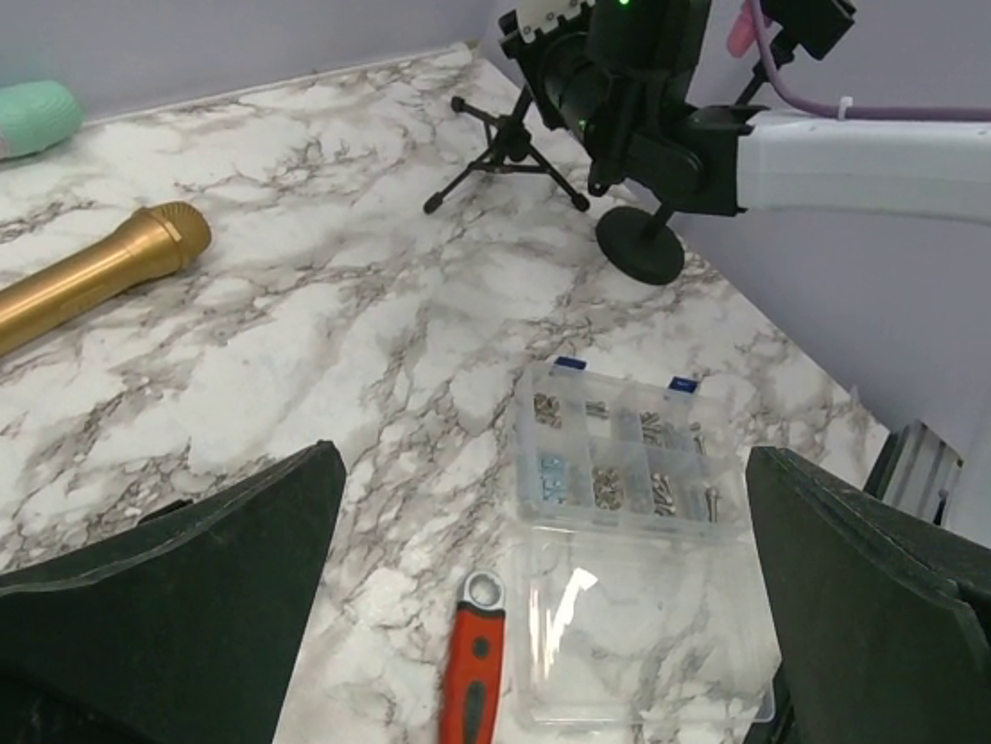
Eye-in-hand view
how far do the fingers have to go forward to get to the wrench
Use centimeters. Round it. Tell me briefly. Approx. 4 centimeters.
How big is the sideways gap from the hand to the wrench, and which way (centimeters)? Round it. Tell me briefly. Maybe 6 centimeters to the left.
